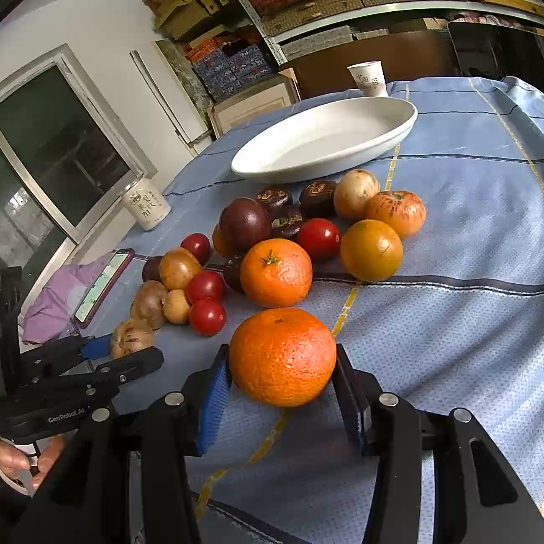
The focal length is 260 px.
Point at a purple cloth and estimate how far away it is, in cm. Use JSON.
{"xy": [61, 289], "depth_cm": 68.4}
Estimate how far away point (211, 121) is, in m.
1.42
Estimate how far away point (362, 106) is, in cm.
32.3
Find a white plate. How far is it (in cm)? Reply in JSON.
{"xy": [335, 137], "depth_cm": 31.6}
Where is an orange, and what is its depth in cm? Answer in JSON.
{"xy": [282, 352], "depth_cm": 9.8}
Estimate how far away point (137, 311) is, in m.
0.20
